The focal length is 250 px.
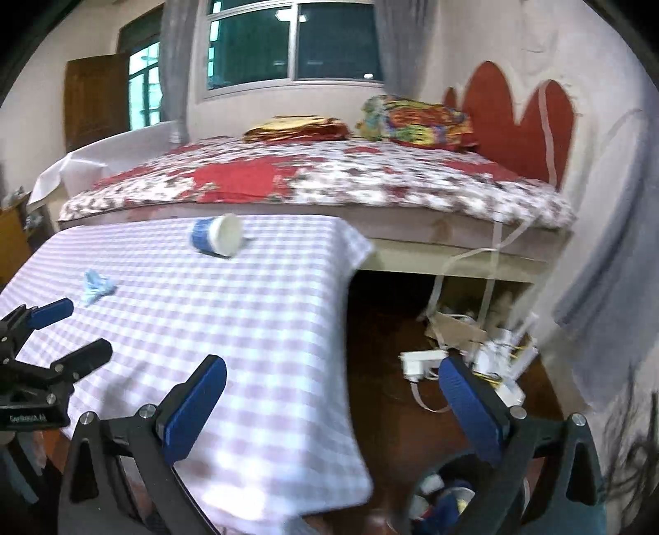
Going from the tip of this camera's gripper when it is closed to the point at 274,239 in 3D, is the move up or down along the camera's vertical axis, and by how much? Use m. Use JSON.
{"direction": "up", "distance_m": 0.116}

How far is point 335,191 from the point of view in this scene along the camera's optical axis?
1.727 ft

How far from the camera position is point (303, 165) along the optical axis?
1.829 feet

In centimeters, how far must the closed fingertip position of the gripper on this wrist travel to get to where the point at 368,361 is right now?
65.4

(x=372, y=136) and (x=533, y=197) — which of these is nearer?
(x=533, y=197)

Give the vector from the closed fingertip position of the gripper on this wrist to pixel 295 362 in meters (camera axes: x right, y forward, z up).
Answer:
(-0.038, 0.113, -0.042)

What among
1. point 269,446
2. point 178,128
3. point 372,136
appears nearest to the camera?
point 269,446

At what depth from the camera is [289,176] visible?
538 mm

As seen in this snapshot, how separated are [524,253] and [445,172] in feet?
1.093

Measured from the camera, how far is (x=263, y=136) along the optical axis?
104.2 centimetres

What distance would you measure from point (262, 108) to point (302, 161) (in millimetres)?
1633

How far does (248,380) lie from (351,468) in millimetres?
146

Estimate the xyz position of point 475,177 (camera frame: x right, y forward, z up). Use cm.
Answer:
(38.5, 55.9, 28.6)

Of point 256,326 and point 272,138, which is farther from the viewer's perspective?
point 272,138

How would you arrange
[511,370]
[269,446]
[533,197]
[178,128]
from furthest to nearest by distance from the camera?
[178,128] > [511,370] > [533,197] > [269,446]

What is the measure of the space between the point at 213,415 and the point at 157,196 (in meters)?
0.629

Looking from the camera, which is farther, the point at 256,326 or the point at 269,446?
the point at 256,326

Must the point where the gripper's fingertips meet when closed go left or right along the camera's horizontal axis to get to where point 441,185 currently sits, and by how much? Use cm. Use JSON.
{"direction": "right", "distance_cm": 25.3}

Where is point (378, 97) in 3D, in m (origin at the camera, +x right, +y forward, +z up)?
(0.296, 1.271, 1.186)

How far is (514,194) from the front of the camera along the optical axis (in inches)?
20.02

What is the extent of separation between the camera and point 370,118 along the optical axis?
4.041ft

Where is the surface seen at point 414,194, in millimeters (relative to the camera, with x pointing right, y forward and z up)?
(181, 515, 198)

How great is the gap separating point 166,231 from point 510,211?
835 mm

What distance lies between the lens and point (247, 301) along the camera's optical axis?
31.2 centimetres

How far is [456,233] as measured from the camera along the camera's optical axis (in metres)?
0.566

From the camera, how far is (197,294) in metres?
0.322

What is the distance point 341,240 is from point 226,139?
56.10 inches
